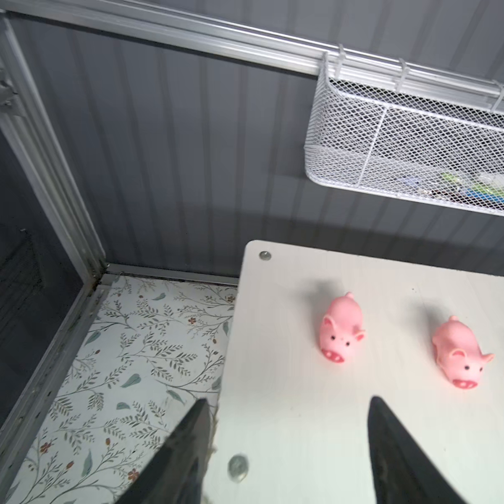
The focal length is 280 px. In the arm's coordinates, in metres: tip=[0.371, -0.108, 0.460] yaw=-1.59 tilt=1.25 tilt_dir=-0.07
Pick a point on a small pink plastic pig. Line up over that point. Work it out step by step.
Small pink plastic pig: pixel (460, 358)
Going straight down, the gripper lands at: (260, 475)
Error right in the picture ≈ 0.144 m
Error up in the picture ≈ 0.065 m
Picture right, in the arm's axes = (cos(yaw), sin(yaw)) = (cos(-1.59), sin(-1.59)) = (-0.019, -1.000)
Picture up, in the arm's axes = (-sin(yaw), cos(yaw)) = (1.000, -0.019)
Move = error right × picture right + error up × picture up = 0.144 × (-0.019, -1.000) + 0.065 × (1.000, -0.019) = (0.062, -0.145) m
New position = tip + move = (0.371, -0.108) + (0.062, -0.145) = (0.433, -0.253) m
Length of the move = √(0.062² + (-0.145)²) = 0.158 m
Lined up before the move (within 0.02 m)? 0.158 ≥ 0.02, so no
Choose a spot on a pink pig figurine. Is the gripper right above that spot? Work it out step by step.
Pink pig figurine: pixel (342, 333)
Going straight down, the gripper lands at: (260, 475)
Error right in the picture ≈ 0.054 m
Error up in the picture ≈ 0.076 m
Picture right, in the arm's axes = (cos(yaw), sin(yaw)) = (cos(-1.59), sin(-1.59)) = (-0.019, -1.000)
Picture up, in the arm's axes = (-sin(yaw), cos(yaw)) = (1.000, -0.019)
Move = error right × picture right + error up × picture up = 0.054 × (-0.019, -1.000) + 0.076 × (1.000, -0.019) = (0.075, -0.055) m
New position = tip + move = (0.371, -0.108) + (0.075, -0.055) = (0.446, -0.163) m
Length of the move = √(0.075² + (-0.055)²) = 0.093 m
Lined up (within 0.02 m)? 0.093 ≥ 0.02, so no
